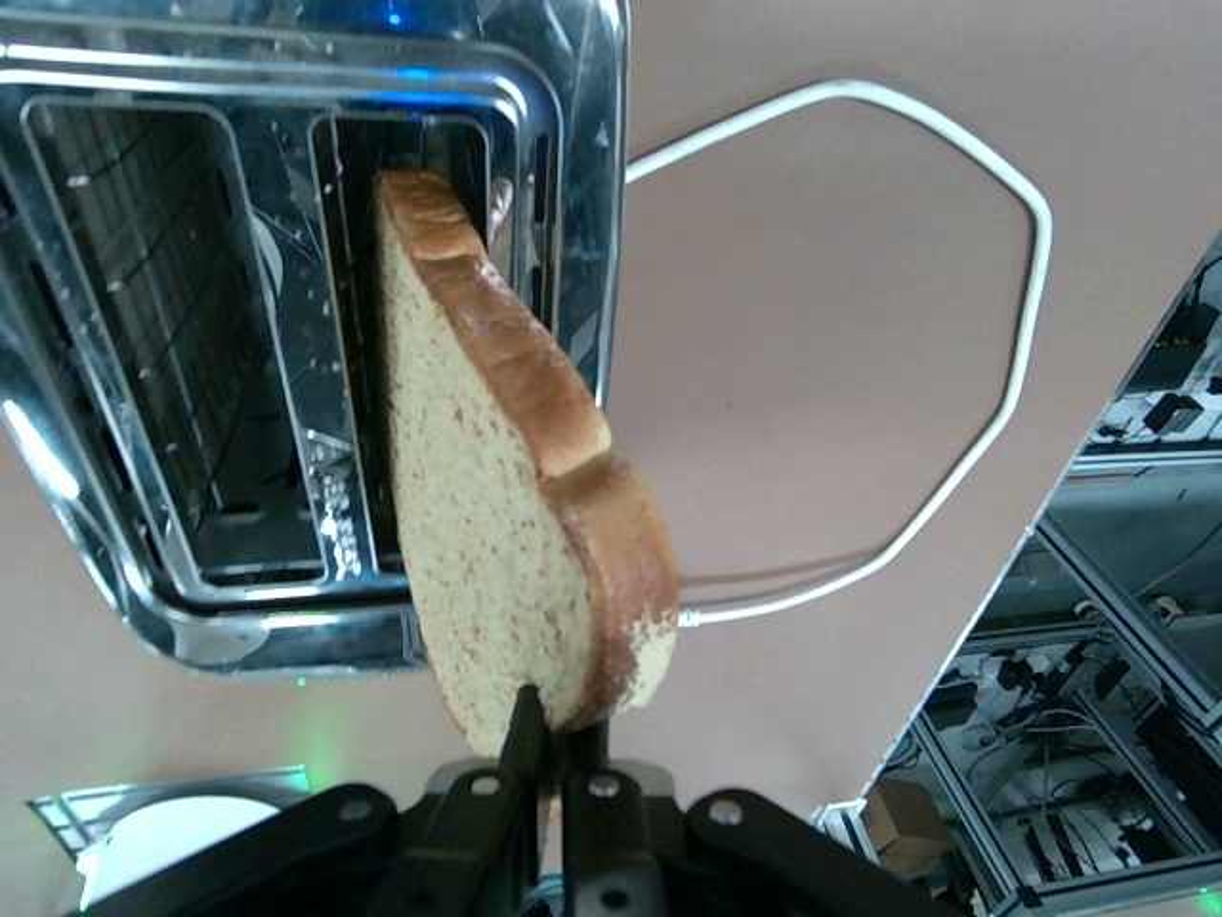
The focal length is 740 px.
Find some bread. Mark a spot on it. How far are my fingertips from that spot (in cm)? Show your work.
Where the fingertips would meet: at (567, 731), depth ~ 16.4 cm
Bread: at (531, 533), depth ~ 12.9 cm
Forward = object depth - fingertip depth = 12.9 - 16.4 = -3.5 cm
Right of the fingertips ~ -0.4 cm
Down from the fingertips ~ -4.7 cm
Straight-line distance = sqrt(forward**2 + right**2 + down**2) = sqrt((-3.5)**2 + (-0.4)**2 + (-4.7)**2) = 5.9 cm
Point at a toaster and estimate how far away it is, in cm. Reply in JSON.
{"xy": [193, 144], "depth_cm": 22.3}
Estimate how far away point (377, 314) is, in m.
0.182
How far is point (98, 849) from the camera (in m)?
0.586
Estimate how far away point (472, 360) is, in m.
0.132
